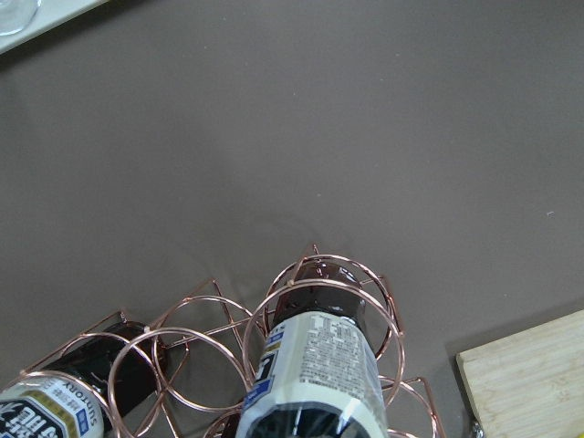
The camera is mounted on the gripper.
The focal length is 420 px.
Question: Less than 10 centimetres between the lens and pixel 298,313? Return a boolean.
Answer: False

Question: Depth estimate for pixel 463,183, please. Report lengths in centimeters. Roughly is fine. Write numbers in words.
Answer: Thirty-six centimetres.

Question: How far does pixel 463,183 sit from pixel 526,270 in centimeters? Roughly is fine. Write numbers in words.
Answer: Nine centimetres.

Question: distance camera pixel 443,415
Report lengths in centimeters. Roughly is fine. Write numbers in words.
Answer: Thirty-eight centimetres.

Question: What distance separates pixel 282,358 from the camera in centimeters? Roughly is fine. Write numbers in words.
Answer: Nineteen centimetres.

Question: What's the camera depth reading for pixel 526,270 in centimeters? Roughly is fine. Write numbers in words.
Answer: Thirty-six centimetres.

